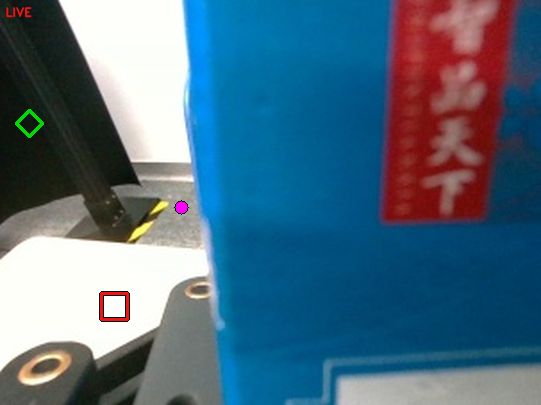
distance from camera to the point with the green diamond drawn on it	1.4m
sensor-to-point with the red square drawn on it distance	0.4m
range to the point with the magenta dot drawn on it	1.7m
